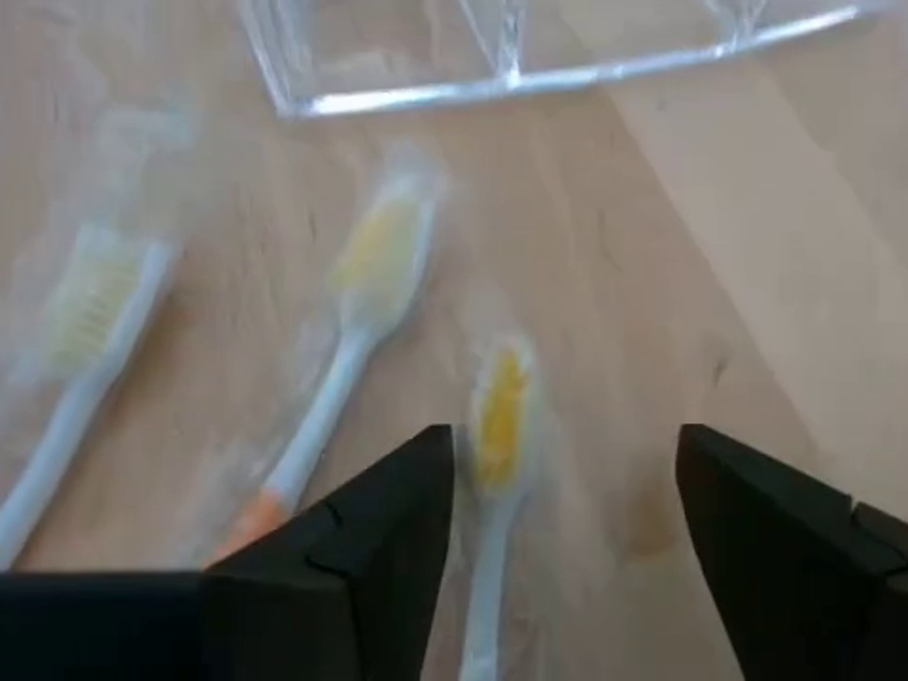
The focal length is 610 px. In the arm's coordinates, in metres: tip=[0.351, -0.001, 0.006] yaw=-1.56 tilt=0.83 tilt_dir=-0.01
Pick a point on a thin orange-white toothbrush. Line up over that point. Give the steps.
Thin orange-white toothbrush: at (383, 261)
Spot straight below the gripper: (560, 461)
Error right in the picture ≈ -0.038 m
Error up in the picture ≈ 0.043 m
Picture right, in the arm's axes = (cos(yaw), sin(yaw)) = (cos(-1.56), sin(-1.56)) = (0.011, -1.000)
Picture up, in the arm's axes = (-sin(yaw), cos(yaw)) = (1.000, 0.011)
Move = error right × picture right + error up × picture up = -0.038 × (0.011, -1.000) + 0.043 × (1.000, 0.011) = (0.043, 0.038) m
Goal = tip + move = (0.351, -0.001) + (0.043, 0.038) = (0.394, 0.037) m
Distance to move = √(0.043² + 0.038²) = 0.057 m
Lined up before the move (within 0.02 m)? 0.057 ≥ 0.02, so no
